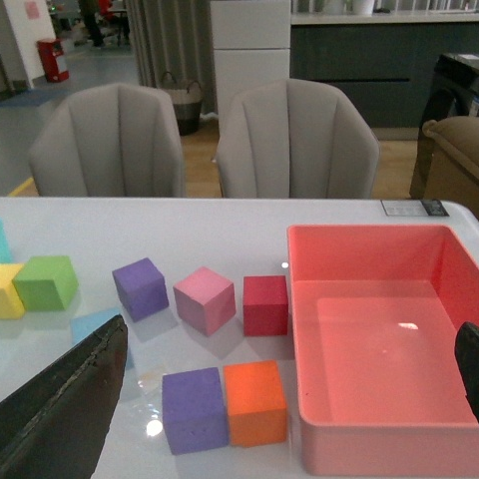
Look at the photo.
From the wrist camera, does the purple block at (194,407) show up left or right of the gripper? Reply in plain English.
In the photo, the purple block at (194,407) is found to the left of the gripper.
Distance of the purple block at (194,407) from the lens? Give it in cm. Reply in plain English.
Relative to the camera, the purple block at (194,407) sits at a depth of 39.7 centimeters.
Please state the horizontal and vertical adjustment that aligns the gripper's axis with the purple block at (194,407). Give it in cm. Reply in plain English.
In gripper coordinates, pointing the fingers straight at the purple block at (194,407) calls for a shift of 7.3 centimeters to the left and 27.1 centimeters down.
